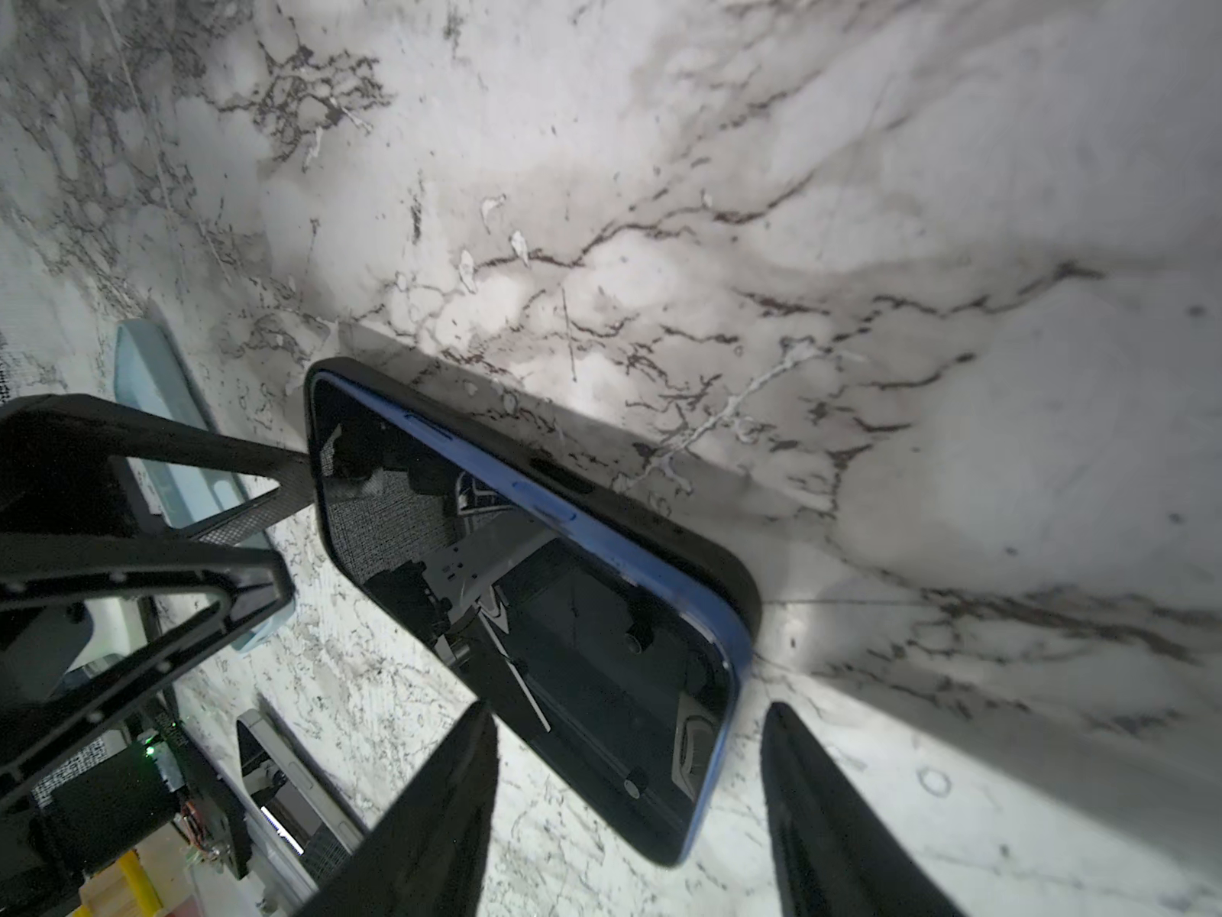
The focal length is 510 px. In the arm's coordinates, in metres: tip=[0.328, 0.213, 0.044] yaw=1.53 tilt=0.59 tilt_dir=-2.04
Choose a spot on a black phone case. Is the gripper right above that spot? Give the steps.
Black phone case: pixel (685, 549)
Spot straight below the gripper: (656, 694)
Error right in the image ≈ 0.002 m
Error up in the image ≈ 0.027 m
Image right, in the arm's axes = (cos(yaw), sin(yaw)) = (cos(1.53), sin(1.53)) = (0.041, 0.999)
Image up, in the arm's axes = (-sin(yaw), cos(yaw)) = (-0.999, 0.041)
Move = error right · image right + error up · image up = 0.002 · (0.041, 0.999) + 0.027 · (-0.999, 0.041) = (-0.027, 0.003) m
Goal = tip + move = (0.328, 0.213) + (-0.027, 0.003) = (0.301, 0.216) m
Distance to move = √((-0.027)² + 0.003²) = 0.027 m
Lined up (within 0.02 m)? 0.027 ≥ 0.02, so no
